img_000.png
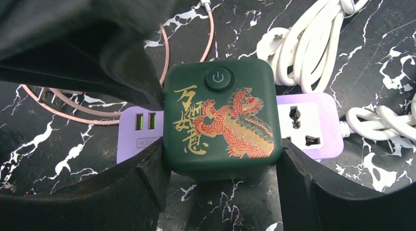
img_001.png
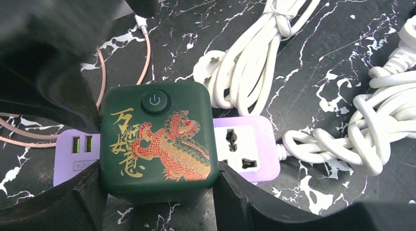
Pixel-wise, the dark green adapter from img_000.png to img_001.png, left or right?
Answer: left
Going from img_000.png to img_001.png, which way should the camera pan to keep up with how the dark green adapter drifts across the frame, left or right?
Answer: left
